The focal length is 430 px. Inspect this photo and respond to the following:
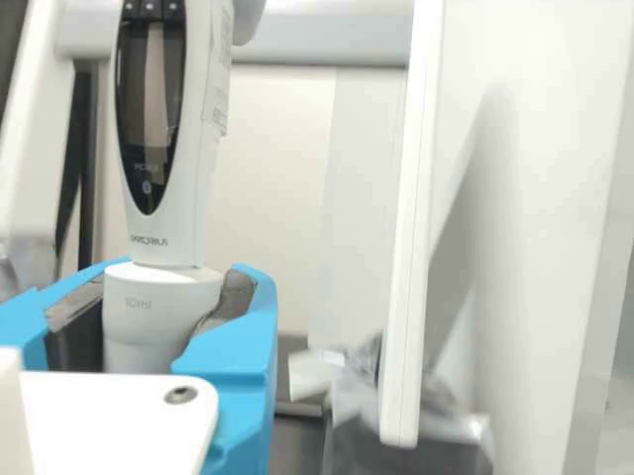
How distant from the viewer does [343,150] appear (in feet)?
1.729

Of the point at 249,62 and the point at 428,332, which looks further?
the point at 428,332

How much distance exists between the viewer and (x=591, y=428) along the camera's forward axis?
0.839 feet

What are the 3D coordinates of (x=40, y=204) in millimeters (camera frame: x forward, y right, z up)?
(300, -193, 23)

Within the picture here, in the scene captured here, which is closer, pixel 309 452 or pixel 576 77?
pixel 576 77

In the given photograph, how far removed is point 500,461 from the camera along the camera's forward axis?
289mm

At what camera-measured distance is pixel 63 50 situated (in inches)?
12.17

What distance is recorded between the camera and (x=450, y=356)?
33.5cm

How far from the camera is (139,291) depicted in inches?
3.76

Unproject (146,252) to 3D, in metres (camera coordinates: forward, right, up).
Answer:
(0.102, -0.041, -0.004)

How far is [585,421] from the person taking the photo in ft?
0.830

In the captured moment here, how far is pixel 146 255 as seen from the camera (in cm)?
10.2

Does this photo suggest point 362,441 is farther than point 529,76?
No

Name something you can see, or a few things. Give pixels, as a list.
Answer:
- pipette (163, 130)

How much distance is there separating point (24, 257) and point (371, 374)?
24.5 cm

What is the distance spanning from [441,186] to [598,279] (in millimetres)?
142

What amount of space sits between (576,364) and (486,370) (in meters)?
0.065

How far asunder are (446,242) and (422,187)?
4.08 inches
